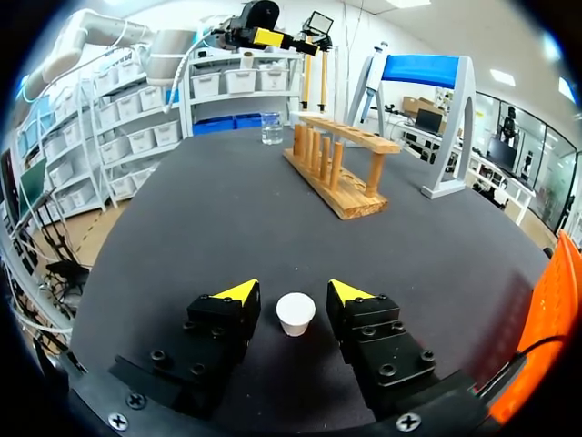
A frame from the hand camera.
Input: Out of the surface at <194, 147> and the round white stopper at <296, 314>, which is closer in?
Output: the round white stopper at <296, 314>
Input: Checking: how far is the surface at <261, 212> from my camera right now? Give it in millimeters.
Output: ~219 millimetres
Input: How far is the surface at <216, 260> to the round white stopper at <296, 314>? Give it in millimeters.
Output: ~95 millimetres
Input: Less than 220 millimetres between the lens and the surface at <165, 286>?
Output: yes
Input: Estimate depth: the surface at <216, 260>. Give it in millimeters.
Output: ~156 millimetres
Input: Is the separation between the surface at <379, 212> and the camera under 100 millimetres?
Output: no
